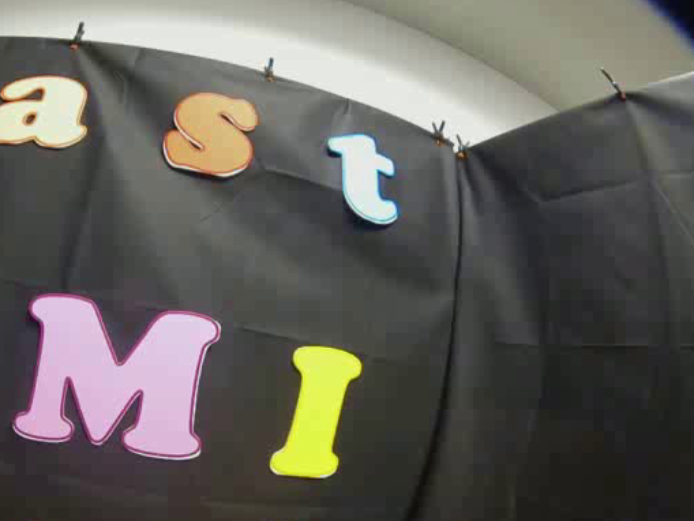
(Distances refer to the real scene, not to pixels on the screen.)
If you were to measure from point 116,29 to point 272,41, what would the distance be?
1.560 ft

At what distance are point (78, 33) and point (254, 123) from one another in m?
0.541

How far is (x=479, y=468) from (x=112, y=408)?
0.870 meters

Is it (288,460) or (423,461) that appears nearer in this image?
(288,460)

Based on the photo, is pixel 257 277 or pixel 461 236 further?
pixel 461 236

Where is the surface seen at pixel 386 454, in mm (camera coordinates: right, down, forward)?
(119, 480, 929)

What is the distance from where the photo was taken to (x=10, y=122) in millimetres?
708

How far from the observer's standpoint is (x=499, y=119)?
1.846 m

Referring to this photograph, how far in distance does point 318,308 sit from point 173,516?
1.819 feet

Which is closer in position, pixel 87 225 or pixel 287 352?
pixel 87 225

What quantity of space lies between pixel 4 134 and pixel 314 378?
868 mm

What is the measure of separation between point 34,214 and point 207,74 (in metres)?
0.605

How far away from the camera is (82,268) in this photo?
0.699 meters

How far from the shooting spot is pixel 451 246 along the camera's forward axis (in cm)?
127.3

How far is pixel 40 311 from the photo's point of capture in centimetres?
62.6

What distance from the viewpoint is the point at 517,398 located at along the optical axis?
1.036 m

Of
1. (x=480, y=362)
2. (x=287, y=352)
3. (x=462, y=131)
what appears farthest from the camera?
(x=462, y=131)

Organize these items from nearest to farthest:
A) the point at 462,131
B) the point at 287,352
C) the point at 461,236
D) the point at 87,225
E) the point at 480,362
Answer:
the point at 87,225, the point at 287,352, the point at 480,362, the point at 461,236, the point at 462,131

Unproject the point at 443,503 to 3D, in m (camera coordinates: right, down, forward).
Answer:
(0.299, 0.635, 0.943)

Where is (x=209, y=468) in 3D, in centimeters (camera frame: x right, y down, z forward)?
(-23.1, 43.5, 70.5)

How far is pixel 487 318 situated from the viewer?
1186 mm

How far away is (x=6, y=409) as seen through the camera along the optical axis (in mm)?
548

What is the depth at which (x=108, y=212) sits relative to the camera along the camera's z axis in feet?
2.475
